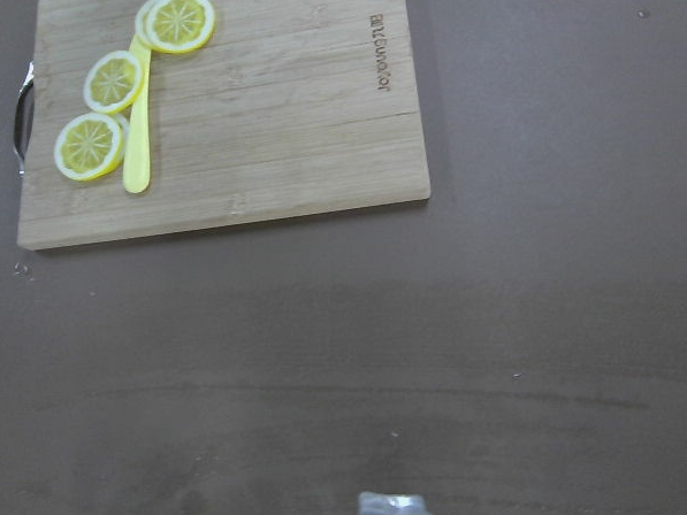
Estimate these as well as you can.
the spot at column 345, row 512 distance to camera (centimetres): 34.8
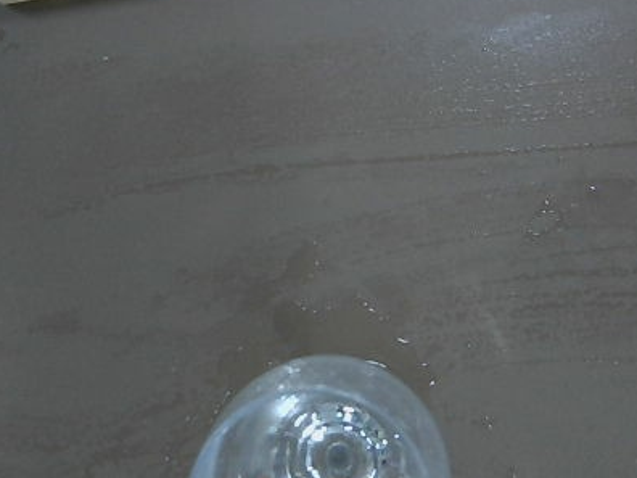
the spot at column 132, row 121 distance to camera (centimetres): 41.2
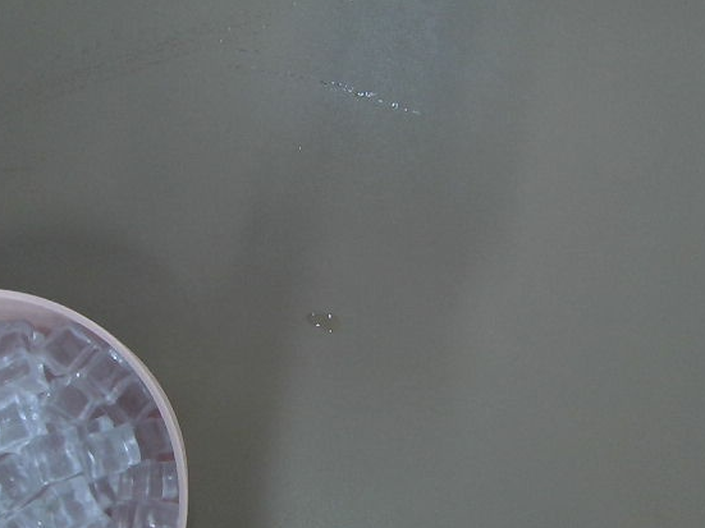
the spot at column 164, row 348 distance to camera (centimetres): 37.4
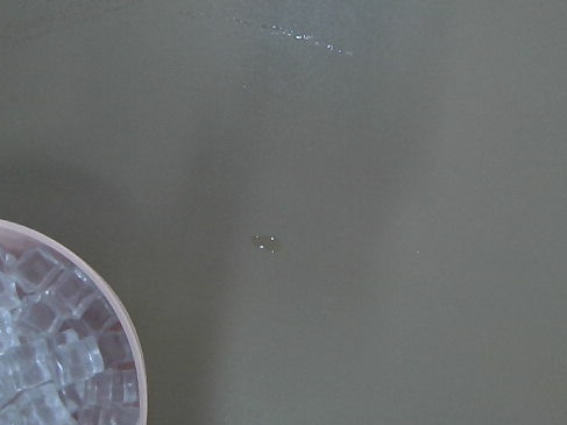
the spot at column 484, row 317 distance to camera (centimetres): 38.7
